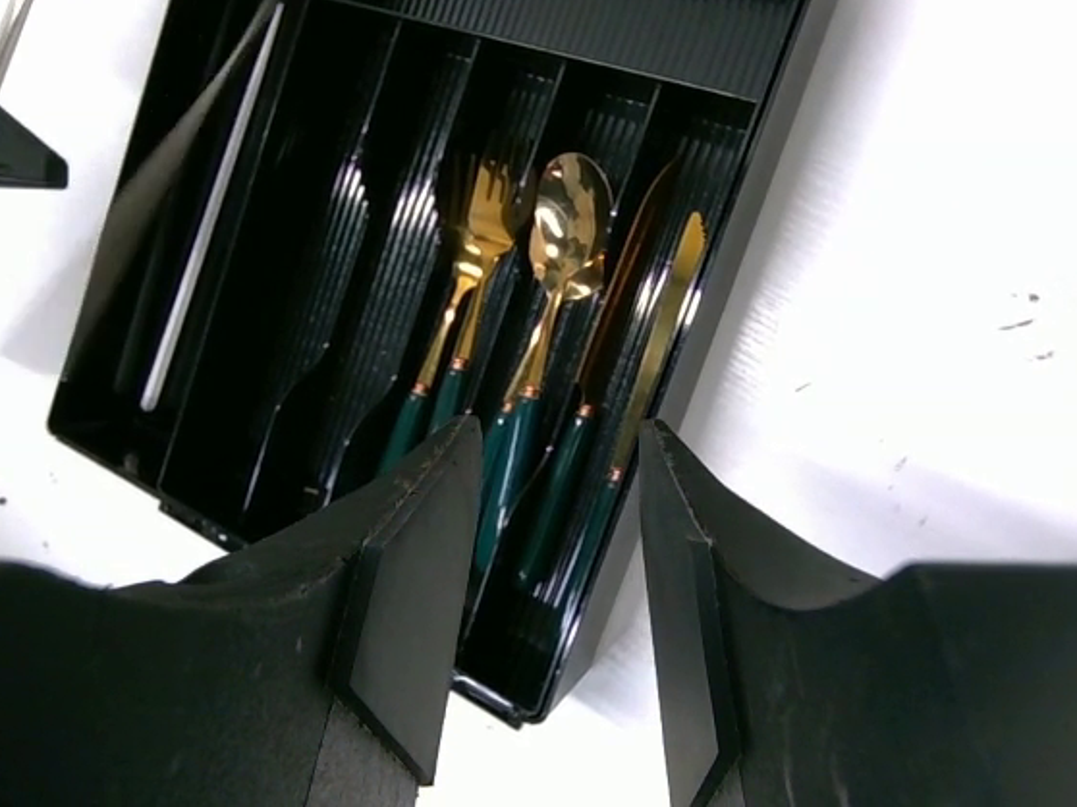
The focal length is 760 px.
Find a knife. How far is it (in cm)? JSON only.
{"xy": [597, 367], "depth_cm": 32.2}
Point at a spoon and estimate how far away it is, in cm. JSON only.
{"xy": [576, 197], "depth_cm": 29.5}
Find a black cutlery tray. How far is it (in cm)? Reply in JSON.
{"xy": [632, 24], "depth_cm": 33.1}
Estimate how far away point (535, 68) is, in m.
0.33
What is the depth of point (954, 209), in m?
0.29
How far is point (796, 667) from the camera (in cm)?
4.7
